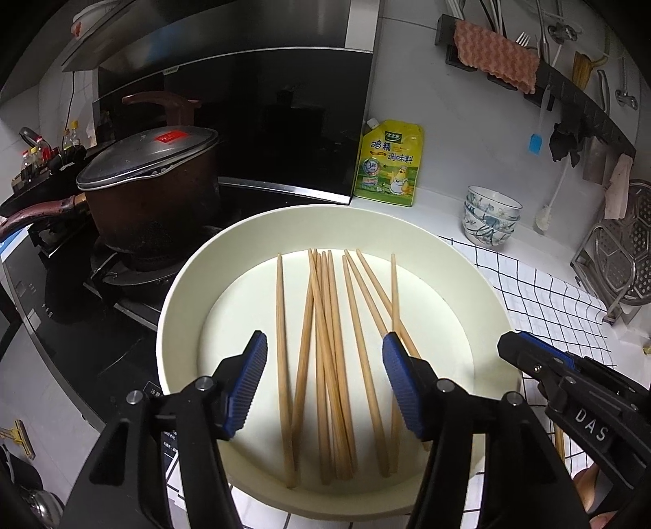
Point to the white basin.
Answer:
(178, 293)

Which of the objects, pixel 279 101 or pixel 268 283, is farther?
pixel 279 101

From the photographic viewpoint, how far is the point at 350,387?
185mm

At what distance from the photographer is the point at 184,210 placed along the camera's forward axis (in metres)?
0.232

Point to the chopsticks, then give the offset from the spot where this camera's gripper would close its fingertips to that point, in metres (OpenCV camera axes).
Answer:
(326, 346), offset (0.001, 0.027, 0.073)

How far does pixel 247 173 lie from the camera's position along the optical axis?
0.491m

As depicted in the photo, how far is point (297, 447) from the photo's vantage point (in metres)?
0.144

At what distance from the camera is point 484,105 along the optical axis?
0.340 m

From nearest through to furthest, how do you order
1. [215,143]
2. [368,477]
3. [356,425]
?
[368,477] → [356,425] → [215,143]

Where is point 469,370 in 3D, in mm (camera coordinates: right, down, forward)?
(141, 95, 201)

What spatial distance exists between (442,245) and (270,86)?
0.404m

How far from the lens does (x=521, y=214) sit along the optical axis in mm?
450

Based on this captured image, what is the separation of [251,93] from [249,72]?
0.047m

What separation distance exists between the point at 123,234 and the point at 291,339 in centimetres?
21.2

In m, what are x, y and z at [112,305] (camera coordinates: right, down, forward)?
(-0.263, 0.040, 0.222)

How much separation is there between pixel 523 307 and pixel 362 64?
47.8 cm

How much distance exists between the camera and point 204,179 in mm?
241

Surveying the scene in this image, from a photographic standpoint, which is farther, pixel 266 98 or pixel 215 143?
pixel 266 98

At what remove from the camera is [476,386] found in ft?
0.598
